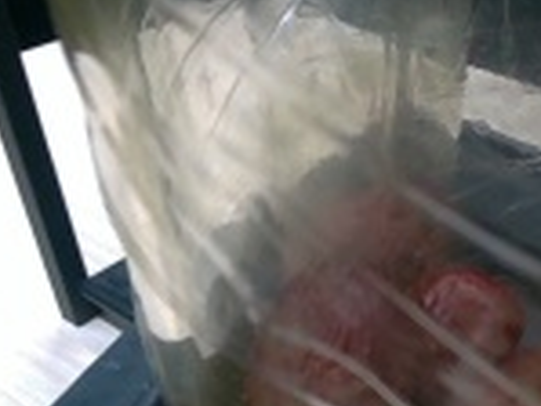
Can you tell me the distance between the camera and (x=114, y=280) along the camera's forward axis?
30.3 centimetres

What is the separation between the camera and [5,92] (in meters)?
0.26

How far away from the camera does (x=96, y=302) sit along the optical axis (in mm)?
295

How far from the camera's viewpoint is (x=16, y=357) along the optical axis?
0.960ft
